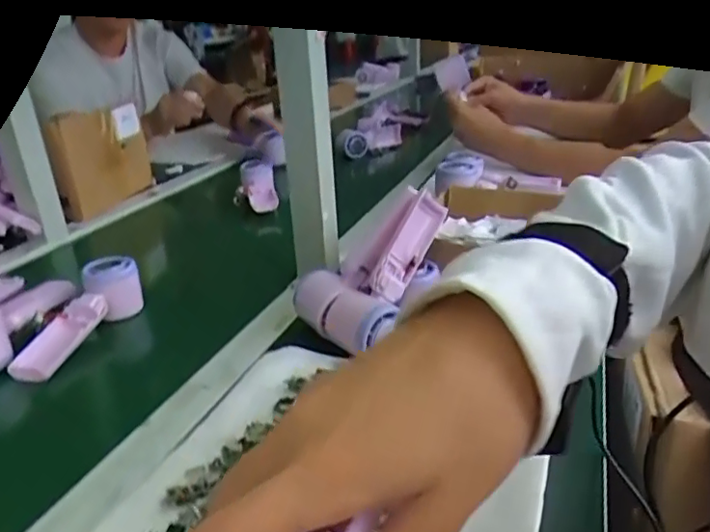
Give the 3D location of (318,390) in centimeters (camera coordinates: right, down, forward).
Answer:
(-1.4, 4.7, 21.5)

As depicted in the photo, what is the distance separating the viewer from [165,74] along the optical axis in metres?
1.368

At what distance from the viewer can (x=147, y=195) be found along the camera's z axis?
97.3 centimetres

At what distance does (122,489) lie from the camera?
375 millimetres

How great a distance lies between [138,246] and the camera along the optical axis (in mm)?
1087

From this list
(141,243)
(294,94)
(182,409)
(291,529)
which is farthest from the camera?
(141,243)

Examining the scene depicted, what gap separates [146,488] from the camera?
37.0 centimetres

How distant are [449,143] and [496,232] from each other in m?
0.399

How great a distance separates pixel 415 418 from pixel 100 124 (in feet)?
2.786

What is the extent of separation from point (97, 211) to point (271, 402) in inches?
23.52

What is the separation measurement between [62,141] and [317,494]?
78.5 cm

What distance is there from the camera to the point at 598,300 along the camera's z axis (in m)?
0.215

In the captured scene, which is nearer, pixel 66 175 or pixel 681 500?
pixel 681 500

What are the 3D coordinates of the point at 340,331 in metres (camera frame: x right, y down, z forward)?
(-0.013, 0.058, 0.511)

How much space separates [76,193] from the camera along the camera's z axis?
85.9cm

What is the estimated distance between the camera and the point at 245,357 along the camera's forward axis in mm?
535

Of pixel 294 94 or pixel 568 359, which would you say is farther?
pixel 294 94

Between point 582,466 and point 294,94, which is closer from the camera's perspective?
point 582,466

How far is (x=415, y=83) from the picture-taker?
1.850 m

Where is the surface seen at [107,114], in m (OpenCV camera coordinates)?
(-0.387, -0.238, 0.897)

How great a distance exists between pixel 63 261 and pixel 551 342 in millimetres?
802

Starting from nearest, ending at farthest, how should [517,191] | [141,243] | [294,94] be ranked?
1. [294,94]
2. [517,191]
3. [141,243]
